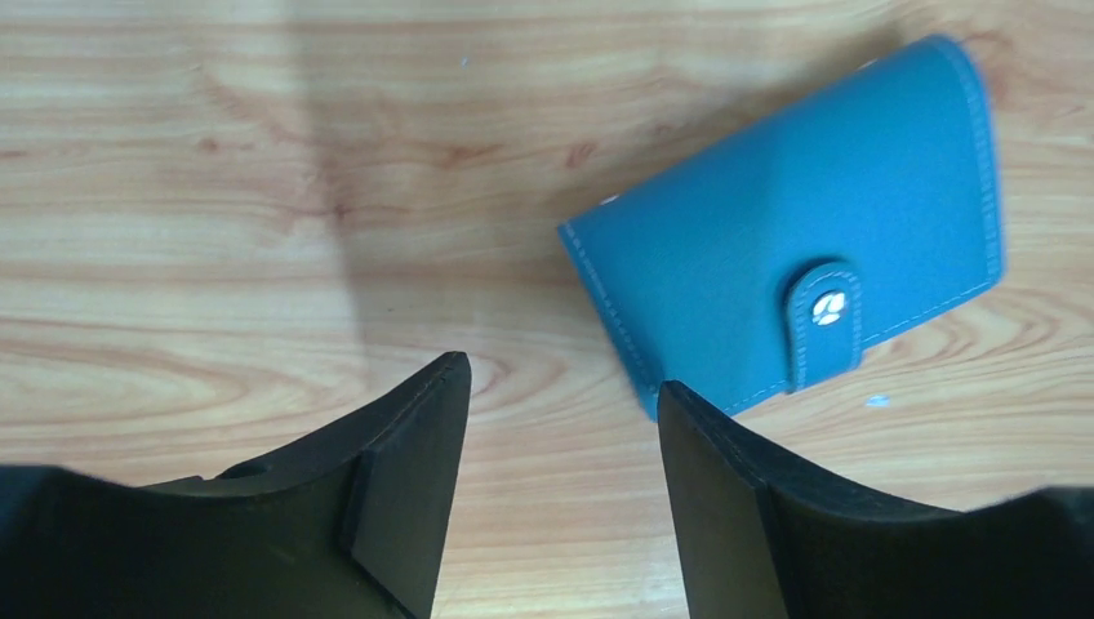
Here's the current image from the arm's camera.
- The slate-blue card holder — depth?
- 0.139 meters
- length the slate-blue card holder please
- 0.104 meters
